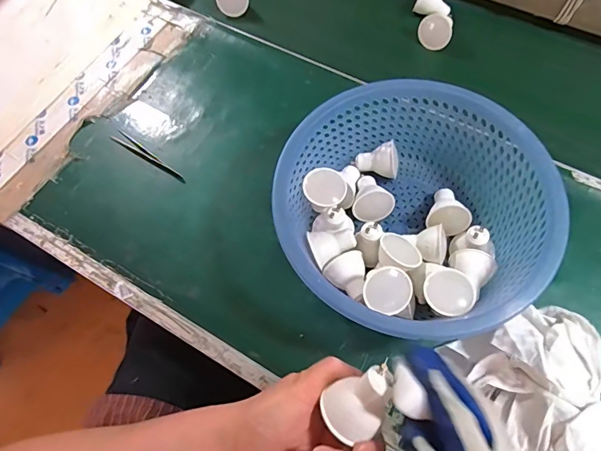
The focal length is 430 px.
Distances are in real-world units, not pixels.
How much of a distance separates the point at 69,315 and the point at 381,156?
3.680 ft

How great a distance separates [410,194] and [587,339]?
0.23 metres

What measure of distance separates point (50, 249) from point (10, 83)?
0.925ft

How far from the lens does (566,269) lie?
483 millimetres

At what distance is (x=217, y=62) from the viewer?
0.64 m

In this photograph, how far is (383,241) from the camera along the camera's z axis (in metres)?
0.45

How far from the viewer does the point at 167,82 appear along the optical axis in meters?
0.62

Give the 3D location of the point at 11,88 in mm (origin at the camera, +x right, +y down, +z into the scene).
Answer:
(-415, -197, 617)

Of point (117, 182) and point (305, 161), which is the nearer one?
point (305, 161)

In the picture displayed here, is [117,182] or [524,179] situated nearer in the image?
[524,179]

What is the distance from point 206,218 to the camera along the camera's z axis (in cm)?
52.1

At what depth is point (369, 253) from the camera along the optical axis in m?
0.46

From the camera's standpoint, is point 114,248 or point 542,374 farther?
point 114,248

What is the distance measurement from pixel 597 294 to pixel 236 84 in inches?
20.69

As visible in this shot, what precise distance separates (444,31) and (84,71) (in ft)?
1.76

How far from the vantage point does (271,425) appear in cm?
29.6

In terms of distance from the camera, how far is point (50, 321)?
123.4cm

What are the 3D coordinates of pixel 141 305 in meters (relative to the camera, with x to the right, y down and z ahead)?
(-0.178, 0.089, 0.481)

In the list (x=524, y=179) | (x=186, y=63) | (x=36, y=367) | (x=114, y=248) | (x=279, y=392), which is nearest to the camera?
(x=279, y=392)

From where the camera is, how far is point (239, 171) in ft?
1.81

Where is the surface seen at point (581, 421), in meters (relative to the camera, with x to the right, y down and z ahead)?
(0.233, 0.163, 0.357)

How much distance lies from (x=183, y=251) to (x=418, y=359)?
12.51 inches

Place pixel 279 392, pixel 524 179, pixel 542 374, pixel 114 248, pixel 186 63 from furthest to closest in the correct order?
pixel 186 63 > pixel 114 248 > pixel 524 179 > pixel 542 374 > pixel 279 392
